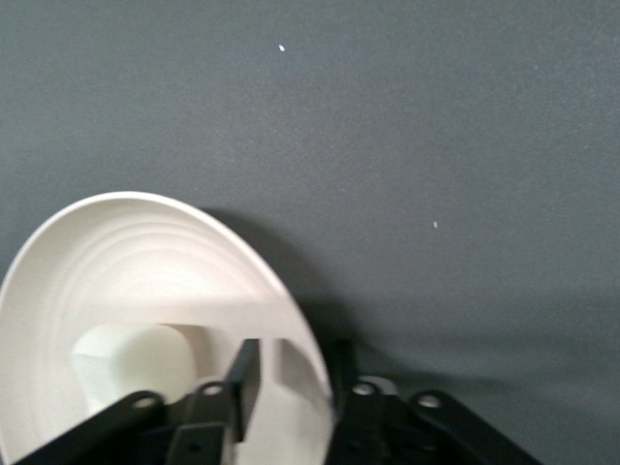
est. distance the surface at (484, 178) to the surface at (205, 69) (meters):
0.14
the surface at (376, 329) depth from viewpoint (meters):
0.16
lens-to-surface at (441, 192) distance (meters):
0.15
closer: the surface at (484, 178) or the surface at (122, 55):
surface at (484, 178)
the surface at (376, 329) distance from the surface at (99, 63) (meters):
0.20
